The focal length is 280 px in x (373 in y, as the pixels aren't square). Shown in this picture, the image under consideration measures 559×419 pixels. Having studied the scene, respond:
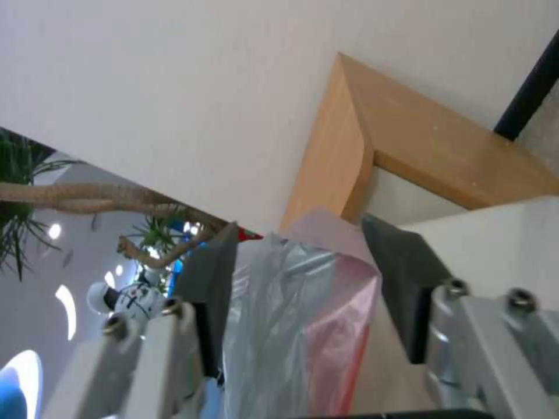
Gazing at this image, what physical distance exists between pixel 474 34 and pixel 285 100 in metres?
0.401

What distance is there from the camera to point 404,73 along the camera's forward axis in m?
0.612

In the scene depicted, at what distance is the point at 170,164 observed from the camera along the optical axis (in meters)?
0.741

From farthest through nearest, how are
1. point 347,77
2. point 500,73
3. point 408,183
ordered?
point 500,73 → point 347,77 → point 408,183

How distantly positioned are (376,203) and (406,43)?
0.389 meters

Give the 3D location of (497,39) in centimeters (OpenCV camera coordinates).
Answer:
(44.7, -26.5, 57.8)

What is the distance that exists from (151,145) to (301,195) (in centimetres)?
40.8

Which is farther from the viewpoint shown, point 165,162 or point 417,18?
point 165,162

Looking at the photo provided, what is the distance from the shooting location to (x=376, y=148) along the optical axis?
30.9 cm

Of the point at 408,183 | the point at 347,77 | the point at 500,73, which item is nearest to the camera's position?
the point at 408,183

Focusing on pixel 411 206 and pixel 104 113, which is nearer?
pixel 411 206

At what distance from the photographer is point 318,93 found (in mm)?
638

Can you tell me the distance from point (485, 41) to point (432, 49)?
0.106 m

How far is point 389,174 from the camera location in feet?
1.042

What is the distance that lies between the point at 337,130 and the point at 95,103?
0.594 meters

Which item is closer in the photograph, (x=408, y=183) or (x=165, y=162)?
(x=408, y=183)

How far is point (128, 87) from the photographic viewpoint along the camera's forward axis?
2.153 ft

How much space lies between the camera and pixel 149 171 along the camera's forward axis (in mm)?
754

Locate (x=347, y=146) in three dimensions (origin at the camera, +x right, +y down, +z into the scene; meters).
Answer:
(0.084, -0.061, 0.356)

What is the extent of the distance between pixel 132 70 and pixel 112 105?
9.3cm

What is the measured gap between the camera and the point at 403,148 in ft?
1.123

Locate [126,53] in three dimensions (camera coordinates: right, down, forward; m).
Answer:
(-0.339, -0.263, 0.623)

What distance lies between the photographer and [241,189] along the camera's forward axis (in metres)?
0.761
